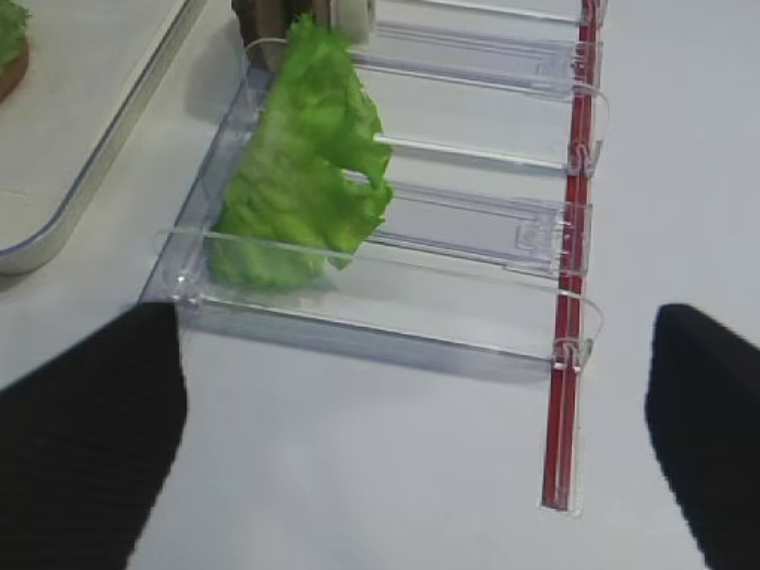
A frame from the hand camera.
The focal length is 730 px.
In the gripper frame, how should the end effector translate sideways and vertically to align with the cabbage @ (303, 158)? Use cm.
left 4.6; down 2.1

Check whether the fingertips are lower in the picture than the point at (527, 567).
no

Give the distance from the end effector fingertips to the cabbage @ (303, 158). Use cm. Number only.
18.3

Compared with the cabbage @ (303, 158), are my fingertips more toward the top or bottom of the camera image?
bottom

